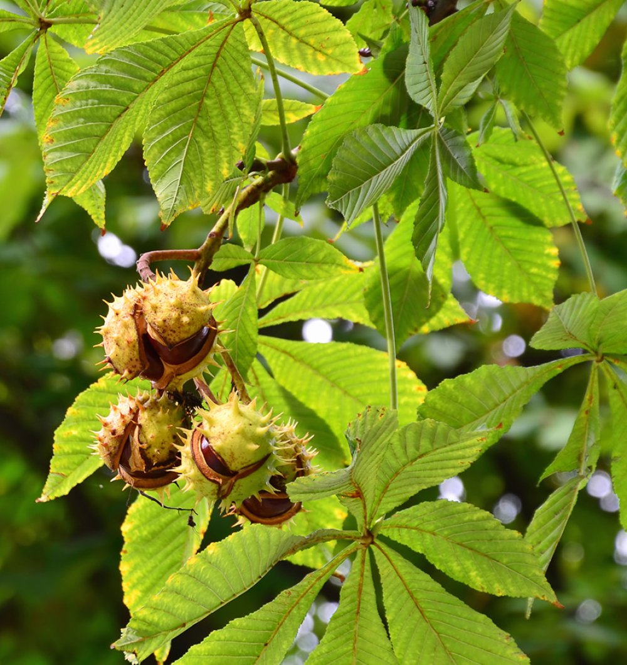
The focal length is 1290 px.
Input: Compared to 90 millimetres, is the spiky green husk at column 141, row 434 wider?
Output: no
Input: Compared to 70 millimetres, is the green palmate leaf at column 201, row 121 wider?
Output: no
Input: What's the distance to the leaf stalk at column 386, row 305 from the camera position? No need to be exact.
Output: Approximately 76 centimetres.
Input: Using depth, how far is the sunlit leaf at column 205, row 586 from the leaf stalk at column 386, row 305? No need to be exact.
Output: approx 22 centimetres
